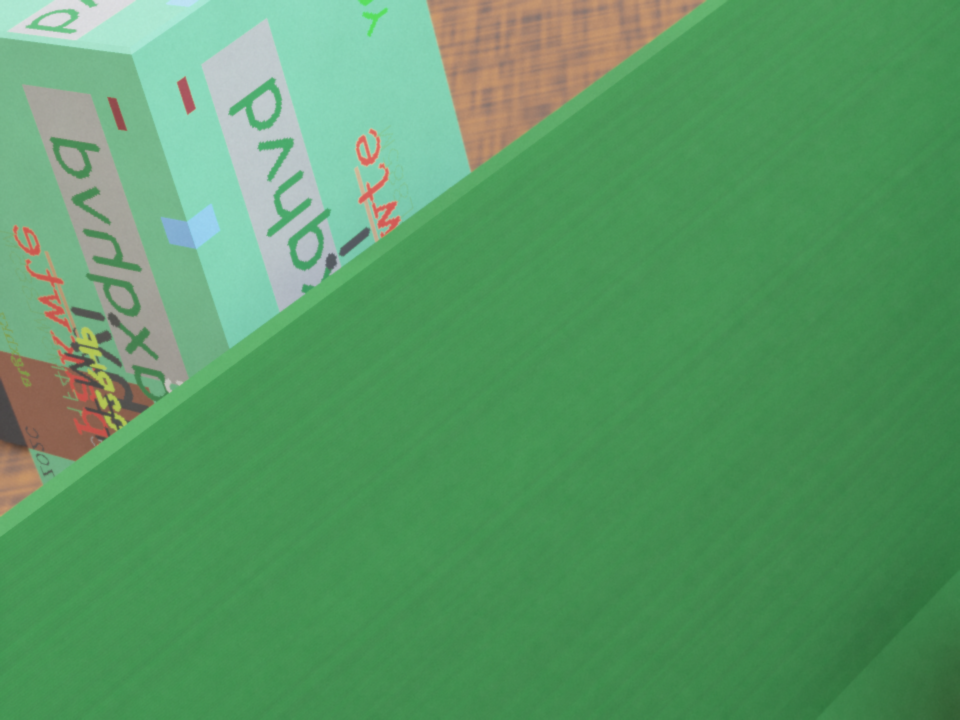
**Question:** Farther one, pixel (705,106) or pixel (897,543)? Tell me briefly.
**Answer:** Pixel (897,543).

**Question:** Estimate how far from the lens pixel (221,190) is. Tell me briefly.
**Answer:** 406 millimetres or so.

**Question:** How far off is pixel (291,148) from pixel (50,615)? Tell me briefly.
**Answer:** Around 95 millimetres.

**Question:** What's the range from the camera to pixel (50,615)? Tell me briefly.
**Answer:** Around 370 millimetres.

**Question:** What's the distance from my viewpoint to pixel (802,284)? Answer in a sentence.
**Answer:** I'd say 497 millimetres.

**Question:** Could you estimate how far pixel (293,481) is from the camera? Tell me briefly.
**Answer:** 402 millimetres or so.

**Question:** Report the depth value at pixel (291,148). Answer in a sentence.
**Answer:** It's 418 millimetres away.

